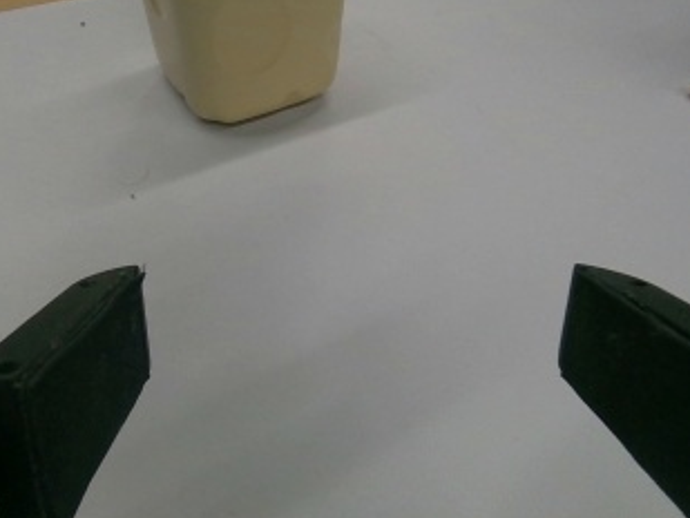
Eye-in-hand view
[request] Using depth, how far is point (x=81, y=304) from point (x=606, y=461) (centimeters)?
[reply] Approx. 16.5 centimetres
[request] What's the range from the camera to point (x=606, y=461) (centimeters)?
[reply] Approx. 16.3 centimetres
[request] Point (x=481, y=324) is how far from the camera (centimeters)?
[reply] Approx. 18.9 centimetres
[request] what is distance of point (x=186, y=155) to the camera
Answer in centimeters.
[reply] Approx. 23.1 centimetres
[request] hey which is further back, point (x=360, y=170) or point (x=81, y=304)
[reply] Point (x=360, y=170)
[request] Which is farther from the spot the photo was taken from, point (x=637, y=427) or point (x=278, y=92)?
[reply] Point (x=278, y=92)
